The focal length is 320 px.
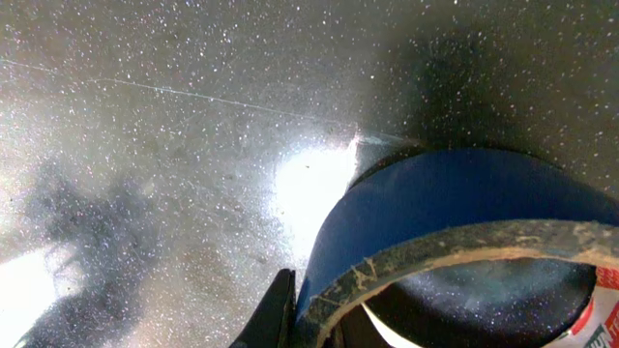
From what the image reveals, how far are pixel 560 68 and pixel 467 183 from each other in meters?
0.055

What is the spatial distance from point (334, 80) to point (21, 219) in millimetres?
228

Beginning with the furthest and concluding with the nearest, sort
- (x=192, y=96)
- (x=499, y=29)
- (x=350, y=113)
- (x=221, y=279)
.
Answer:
(x=221, y=279)
(x=192, y=96)
(x=350, y=113)
(x=499, y=29)

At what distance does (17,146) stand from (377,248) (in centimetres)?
22.6

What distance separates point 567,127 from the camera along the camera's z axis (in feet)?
0.293

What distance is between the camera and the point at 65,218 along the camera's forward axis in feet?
0.619

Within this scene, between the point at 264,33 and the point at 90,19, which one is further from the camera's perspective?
the point at 90,19

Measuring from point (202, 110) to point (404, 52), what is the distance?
82mm

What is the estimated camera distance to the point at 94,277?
7.68 inches

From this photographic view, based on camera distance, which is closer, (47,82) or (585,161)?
(585,161)

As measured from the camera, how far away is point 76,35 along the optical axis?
5.71 inches

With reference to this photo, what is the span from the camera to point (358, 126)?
110mm

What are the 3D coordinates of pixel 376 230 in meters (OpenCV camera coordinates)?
(0.013, 0.010, 0.062)

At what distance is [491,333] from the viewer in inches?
4.17

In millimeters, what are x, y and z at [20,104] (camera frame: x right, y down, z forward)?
(-158, -40, 173)

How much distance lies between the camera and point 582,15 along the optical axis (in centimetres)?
8.2

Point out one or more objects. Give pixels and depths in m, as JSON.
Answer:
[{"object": "blue tape roll", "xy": [455, 202], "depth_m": 0.057}]

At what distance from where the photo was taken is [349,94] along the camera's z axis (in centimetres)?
10.8
